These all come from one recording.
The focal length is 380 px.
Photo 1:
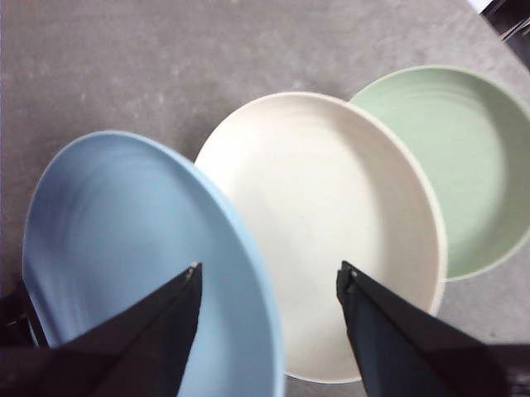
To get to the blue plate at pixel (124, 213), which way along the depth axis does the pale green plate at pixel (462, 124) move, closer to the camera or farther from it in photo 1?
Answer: Closer.
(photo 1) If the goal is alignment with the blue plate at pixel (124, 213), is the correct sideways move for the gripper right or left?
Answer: Left.
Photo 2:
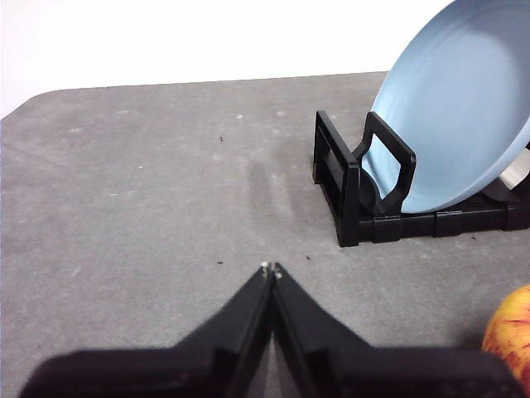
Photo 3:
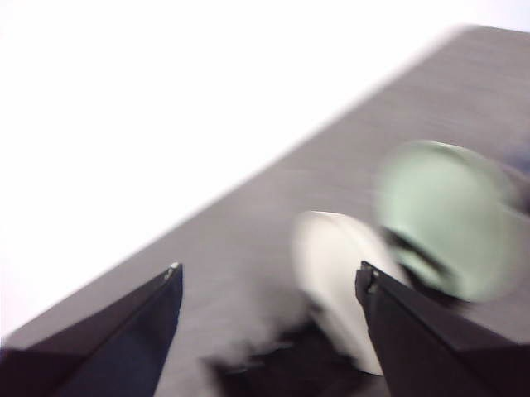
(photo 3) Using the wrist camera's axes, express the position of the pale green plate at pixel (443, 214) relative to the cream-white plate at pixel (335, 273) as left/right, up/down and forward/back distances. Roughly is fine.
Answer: 0.15 m to the right; 0.08 m up; 0.01 m back.
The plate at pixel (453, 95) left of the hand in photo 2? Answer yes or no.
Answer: No.
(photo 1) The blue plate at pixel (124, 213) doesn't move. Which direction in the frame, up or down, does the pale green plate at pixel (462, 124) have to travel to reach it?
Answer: Down.
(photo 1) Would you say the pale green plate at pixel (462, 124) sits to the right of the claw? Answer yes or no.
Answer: Yes.
